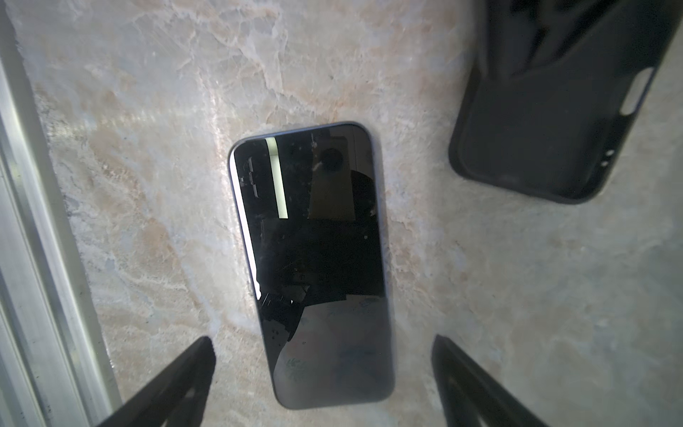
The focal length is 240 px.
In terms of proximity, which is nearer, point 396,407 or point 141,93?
point 141,93

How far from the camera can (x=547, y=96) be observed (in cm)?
11.4

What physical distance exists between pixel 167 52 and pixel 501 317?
22.1 centimetres

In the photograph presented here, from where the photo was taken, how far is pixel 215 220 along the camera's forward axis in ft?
0.43

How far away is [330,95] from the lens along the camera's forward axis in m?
0.12

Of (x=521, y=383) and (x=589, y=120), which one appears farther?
(x=521, y=383)

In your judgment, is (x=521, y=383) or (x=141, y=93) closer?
(x=141, y=93)

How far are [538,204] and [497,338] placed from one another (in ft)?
0.24

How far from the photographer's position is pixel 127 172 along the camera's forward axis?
0.13m

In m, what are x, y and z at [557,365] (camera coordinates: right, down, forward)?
(0.137, 0.083, 0.140)

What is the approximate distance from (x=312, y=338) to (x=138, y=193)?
0.12 metres

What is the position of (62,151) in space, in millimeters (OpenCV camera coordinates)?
(-139, -32, 127)

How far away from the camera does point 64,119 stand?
124mm

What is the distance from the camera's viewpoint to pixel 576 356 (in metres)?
0.14

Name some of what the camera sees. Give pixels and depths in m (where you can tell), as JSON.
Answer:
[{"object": "black phone case", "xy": [554, 110], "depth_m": 0.115}, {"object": "metal rail", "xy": [22, 258]}]

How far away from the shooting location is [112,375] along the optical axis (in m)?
0.15

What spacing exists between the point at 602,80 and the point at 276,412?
24.1 centimetres

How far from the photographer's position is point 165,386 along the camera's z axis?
68 millimetres
